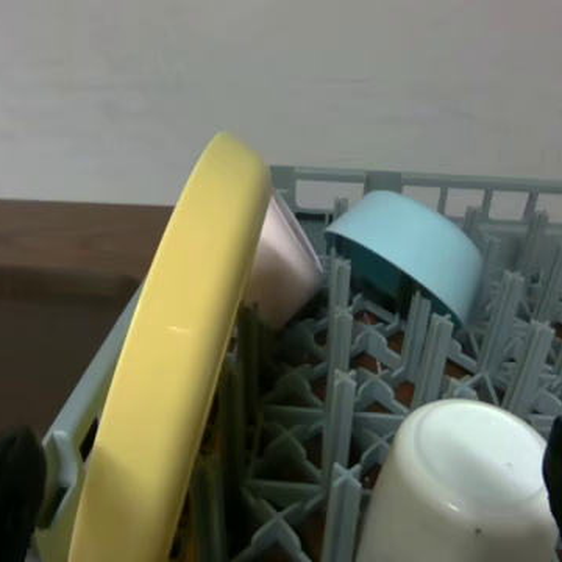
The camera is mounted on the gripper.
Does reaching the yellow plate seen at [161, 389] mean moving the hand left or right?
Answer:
Left, that's it.
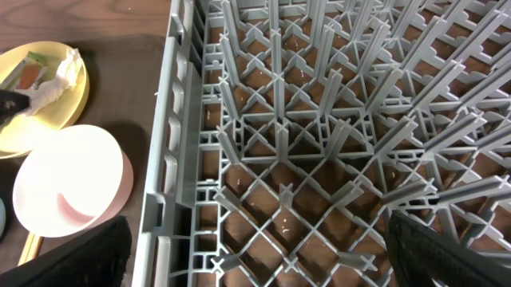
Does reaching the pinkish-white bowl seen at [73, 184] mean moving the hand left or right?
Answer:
Left, that's it.
